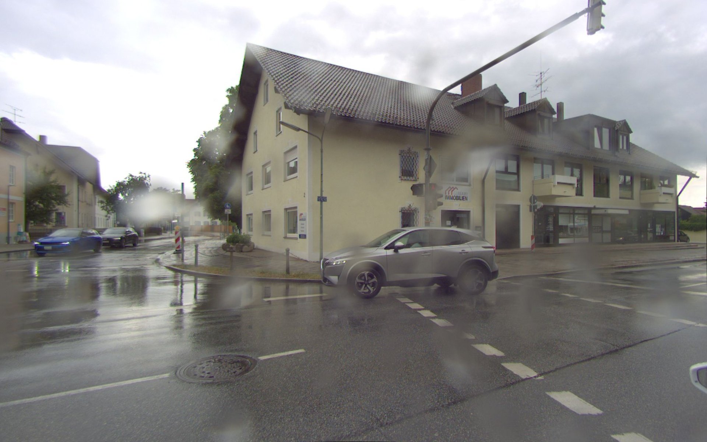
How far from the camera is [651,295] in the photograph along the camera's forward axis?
8.10m

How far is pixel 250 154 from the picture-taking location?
79.0ft

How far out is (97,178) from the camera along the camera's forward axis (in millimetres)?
60025

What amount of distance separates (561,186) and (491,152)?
608cm

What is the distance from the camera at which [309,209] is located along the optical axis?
614 inches

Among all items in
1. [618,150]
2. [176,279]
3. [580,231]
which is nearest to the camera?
[176,279]

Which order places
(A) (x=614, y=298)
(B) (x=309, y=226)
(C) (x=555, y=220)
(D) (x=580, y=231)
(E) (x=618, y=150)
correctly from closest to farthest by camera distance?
(A) (x=614, y=298) < (B) (x=309, y=226) < (C) (x=555, y=220) < (D) (x=580, y=231) < (E) (x=618, y=150)

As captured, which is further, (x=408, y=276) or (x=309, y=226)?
(x=309, y=226)

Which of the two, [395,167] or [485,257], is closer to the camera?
[485,257]

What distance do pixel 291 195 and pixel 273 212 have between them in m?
3.00

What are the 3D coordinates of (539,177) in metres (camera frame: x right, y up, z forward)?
(11.31, 2.72, 22.35)

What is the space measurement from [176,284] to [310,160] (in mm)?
12020

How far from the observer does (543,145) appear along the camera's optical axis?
22.1m

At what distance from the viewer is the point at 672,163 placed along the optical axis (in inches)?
1280

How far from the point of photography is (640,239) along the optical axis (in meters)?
28.2

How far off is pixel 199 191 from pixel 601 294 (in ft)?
97.1

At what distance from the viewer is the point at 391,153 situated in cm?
1767

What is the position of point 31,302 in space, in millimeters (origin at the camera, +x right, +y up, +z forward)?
(-30944, -7265, 34544)

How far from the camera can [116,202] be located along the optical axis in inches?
2234

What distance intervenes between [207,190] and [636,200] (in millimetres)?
35046

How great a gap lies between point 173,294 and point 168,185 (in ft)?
20.2

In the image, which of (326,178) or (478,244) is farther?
(326,178)

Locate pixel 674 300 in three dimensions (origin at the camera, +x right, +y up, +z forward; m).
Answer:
(6.60, -1.54, 7.52)
